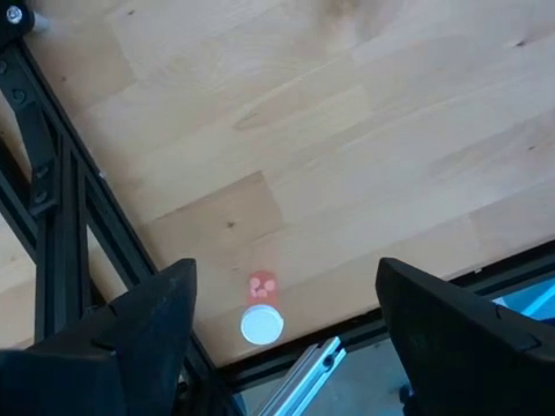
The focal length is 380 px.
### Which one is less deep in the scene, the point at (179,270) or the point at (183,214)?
Should be the point at (179,270).

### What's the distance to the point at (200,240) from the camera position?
The depth is 28.7 cm.

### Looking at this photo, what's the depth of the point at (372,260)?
The camera is 29.5 cm from the point at (372,260).

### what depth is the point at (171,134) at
Its depth is about 26.3 cm.

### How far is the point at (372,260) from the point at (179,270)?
I get 22.8 cm.

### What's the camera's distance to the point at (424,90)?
Approximately 26.1 cm.

